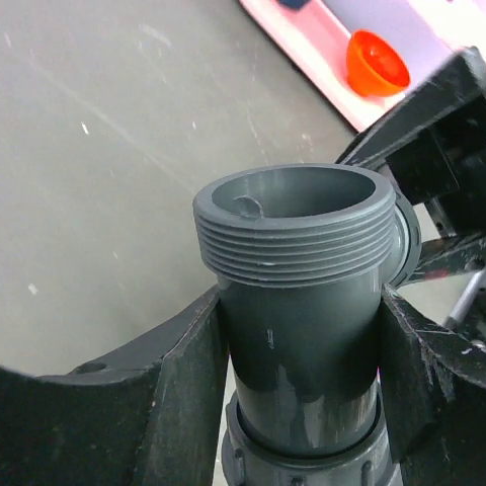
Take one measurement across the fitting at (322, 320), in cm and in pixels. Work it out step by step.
Real span: about 9.3 cm
Opposite edges: (287, 166), (351, 446)
Span in pixels = sqrt((351 - 287)^2 + (446 - 166)^2) = 287 px
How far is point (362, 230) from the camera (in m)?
0.097
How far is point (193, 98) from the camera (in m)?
0.456
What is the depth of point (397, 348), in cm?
10.7
